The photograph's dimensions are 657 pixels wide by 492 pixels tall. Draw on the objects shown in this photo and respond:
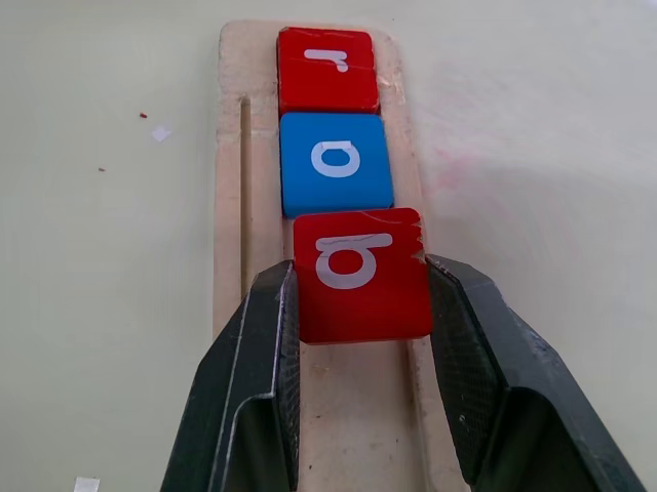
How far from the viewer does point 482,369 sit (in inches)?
2.48

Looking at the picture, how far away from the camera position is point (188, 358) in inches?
4.11

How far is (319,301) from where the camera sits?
9.5 centimetres

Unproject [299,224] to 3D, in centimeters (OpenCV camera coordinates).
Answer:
(-0.6, -0.5, 10.1)

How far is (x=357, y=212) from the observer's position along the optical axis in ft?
0.34

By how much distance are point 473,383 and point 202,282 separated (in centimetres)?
7.4

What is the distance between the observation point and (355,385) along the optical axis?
10.3 centimetres

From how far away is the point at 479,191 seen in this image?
0.13m

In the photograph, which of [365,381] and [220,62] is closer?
[365,381]

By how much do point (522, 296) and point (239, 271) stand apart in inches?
3.19

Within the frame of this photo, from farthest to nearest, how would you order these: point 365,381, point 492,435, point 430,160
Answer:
point 430,160
point 365,381
point 492,435

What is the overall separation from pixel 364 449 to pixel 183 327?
56 millimetres

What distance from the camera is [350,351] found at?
107mm

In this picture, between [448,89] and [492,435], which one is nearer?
[492,435]

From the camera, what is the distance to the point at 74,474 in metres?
0.09

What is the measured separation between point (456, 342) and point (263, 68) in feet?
0.34

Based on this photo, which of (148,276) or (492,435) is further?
(148,276)

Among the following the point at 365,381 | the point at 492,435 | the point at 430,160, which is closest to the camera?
the point at 492,435

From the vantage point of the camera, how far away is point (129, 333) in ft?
0.34

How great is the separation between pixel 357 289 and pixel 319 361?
24 mm

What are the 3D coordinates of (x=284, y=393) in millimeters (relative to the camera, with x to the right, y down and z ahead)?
(-6, 23, 64)

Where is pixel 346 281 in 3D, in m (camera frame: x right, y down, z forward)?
(0.005, 0.008, 0.096)

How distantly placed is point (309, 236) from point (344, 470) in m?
0.06
